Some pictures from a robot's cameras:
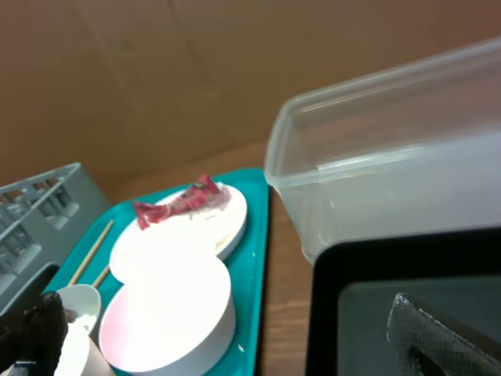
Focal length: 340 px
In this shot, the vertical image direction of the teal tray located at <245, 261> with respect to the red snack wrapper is down.
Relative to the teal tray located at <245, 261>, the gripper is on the left.
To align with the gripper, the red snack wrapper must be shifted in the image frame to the right.
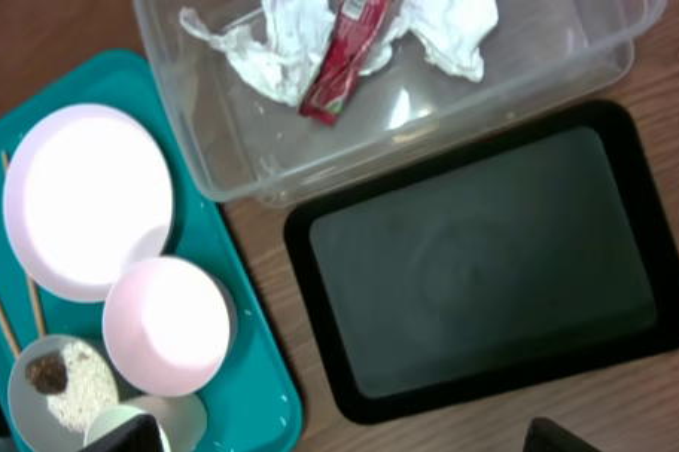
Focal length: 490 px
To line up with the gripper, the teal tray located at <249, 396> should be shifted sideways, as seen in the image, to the right.
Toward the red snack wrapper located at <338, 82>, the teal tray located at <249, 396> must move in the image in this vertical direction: up.
